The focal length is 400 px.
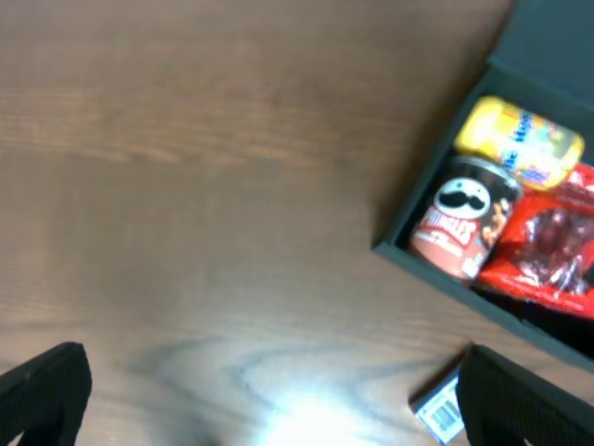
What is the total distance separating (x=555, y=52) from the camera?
356 mm

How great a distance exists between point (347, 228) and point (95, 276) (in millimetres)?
271

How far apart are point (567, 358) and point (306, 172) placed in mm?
283

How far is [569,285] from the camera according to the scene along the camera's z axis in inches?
13.39

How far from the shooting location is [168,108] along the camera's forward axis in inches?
17.30

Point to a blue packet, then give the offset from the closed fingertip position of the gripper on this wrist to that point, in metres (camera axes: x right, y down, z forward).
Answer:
(439, 406), offset (0.133, 0.129, 0.268)

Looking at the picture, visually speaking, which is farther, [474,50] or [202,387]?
[474,50]

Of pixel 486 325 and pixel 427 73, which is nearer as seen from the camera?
pixel 486 325

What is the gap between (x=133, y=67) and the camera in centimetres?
44.9

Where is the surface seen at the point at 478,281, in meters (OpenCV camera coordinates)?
(0.158, 0.052, 0.362)

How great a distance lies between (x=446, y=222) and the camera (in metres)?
0.340

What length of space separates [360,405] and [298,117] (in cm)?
29.7

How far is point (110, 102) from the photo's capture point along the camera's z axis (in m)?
0.444

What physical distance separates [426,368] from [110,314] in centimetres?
32.3

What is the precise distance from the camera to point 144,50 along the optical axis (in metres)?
0.451

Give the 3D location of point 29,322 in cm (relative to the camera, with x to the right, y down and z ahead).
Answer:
(-29.1, 10.8, 41.4)

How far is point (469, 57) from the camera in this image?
429mm

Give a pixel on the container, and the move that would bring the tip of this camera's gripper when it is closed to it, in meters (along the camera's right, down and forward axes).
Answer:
(577, 50), offset (0.249, -0.183, 0.266)
